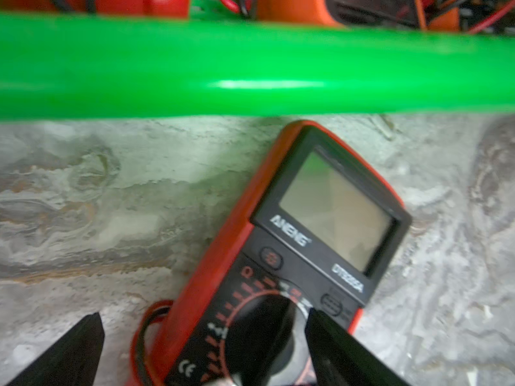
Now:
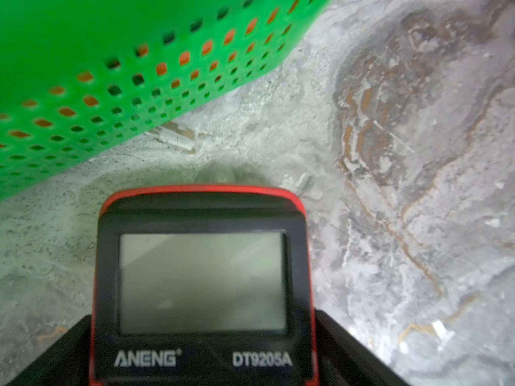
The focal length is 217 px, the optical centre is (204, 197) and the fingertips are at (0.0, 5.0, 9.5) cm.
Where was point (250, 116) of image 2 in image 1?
[430, 133]
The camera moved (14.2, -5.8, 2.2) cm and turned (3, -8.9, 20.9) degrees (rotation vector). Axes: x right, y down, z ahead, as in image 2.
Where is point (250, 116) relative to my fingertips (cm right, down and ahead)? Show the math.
In image 1: (430, 133)
Lens distortion: small
Without the rotation = (430, 133) rotated by (-3, 8.9, -20.9) degrees = (460, 39)
Shift in x = 460 − 250 = 210 px
Pixels from centre = 460 − 204 = 256 px
Depth = (focal length × move right − pixels from centre × move ahead) / shift = (217 × 14.2 − 256 × 2.2) / 210 = (3081.4 − 563.2) / 210 = 2518.2 / 210 = 12.0 cm
Right of the camera ≈ 2.6 cm
Down from the camera ≈ -4.2 cm
From the fingertips = (right, down, depth) − fingertips = (2.6, -4.2, 12.0) − (0.0, 5.0, 9.5) = (2.6, -9.2, 2.5) cm
Between the fingers? no
